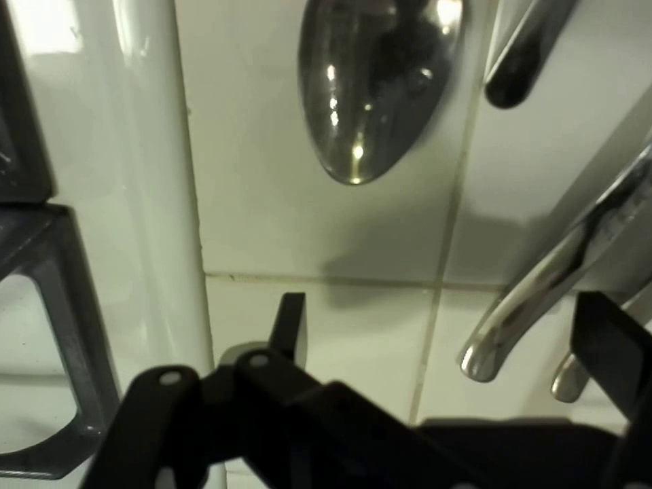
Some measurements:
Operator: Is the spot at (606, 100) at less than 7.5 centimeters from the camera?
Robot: Nope
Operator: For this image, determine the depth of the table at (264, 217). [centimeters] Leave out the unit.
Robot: 15.9
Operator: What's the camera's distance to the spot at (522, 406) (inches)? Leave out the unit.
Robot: 7.9
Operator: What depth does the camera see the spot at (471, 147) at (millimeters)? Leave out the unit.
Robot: 142
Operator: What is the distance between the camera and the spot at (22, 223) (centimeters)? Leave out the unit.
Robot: 16.3
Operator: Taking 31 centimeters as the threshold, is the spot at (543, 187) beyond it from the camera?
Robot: Nope
